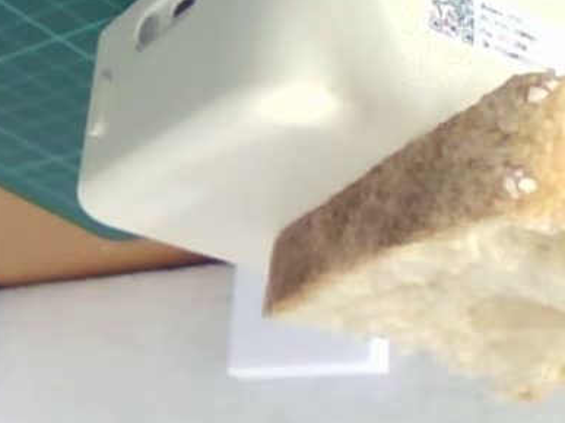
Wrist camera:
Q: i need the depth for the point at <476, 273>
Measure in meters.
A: 0.278m.
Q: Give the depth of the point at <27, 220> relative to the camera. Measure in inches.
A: 20.5in.
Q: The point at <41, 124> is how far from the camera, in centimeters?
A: 40.8cm.
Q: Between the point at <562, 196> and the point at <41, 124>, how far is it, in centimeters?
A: 22.7cm.
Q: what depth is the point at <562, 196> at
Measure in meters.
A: 0.234m.
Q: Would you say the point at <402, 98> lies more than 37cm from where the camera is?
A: No.
